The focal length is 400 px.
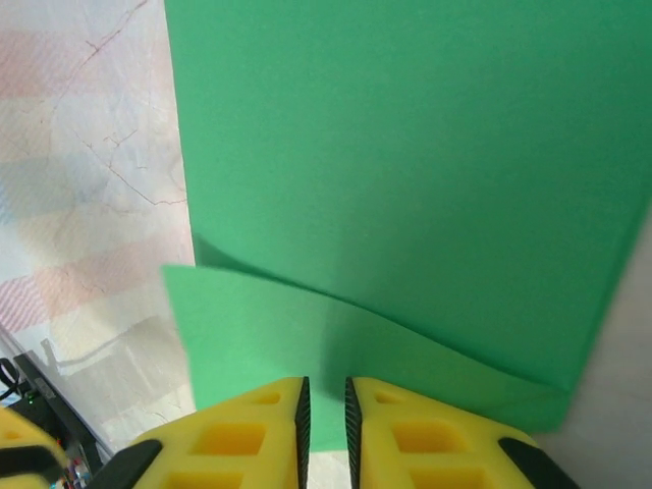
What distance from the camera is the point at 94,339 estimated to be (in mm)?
236

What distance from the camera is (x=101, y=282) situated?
0.19 m

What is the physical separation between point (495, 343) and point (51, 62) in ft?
0.59

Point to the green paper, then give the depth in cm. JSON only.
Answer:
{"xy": [406, 153], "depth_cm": 6.7}

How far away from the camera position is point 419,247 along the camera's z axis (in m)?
0.07

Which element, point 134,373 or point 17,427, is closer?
point 17,427

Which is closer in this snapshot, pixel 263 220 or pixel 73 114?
pixel 263 220

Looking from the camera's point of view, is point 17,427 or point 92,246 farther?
point 92,246

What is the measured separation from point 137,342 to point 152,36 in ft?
0.45

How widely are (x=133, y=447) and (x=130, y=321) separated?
13.5cm

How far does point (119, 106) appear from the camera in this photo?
127 millimetres

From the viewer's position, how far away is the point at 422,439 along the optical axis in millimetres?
70

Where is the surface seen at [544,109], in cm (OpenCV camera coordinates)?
(2.9, -1.8, 5.2)

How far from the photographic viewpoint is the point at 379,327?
82 millimetres

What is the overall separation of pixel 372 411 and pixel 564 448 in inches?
1.25

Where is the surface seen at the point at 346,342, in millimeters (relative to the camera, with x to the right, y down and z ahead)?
(6, 22, 89)

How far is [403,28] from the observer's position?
61 mm

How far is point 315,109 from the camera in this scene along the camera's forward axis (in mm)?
77
